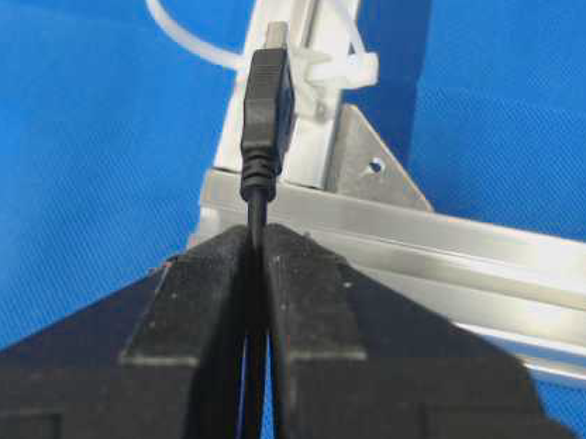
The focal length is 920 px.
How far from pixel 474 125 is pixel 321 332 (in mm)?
196

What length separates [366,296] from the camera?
0.11 metres

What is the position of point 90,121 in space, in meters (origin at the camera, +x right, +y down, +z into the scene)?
(-0.060, -0.029, 0.271)

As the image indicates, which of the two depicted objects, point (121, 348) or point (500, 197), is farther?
point (500, 197)

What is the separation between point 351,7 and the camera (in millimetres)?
260

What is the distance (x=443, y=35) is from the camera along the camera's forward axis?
0.957 feet

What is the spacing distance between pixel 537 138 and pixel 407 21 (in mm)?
56

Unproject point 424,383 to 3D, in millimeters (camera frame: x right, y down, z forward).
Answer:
(11, 14, 80)

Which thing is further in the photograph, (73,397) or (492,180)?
(492,180)

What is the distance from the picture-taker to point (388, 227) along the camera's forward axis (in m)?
0.23

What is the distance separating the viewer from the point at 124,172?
265 mm

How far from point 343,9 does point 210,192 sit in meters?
0.06

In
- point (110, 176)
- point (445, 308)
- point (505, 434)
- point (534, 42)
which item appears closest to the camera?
point (505, 434)

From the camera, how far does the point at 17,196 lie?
26.0 cm

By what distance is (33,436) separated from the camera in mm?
71

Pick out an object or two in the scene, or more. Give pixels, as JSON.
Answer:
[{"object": "wire", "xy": [264, 137]}]

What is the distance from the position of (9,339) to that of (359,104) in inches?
4.83

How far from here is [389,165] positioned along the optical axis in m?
0.24
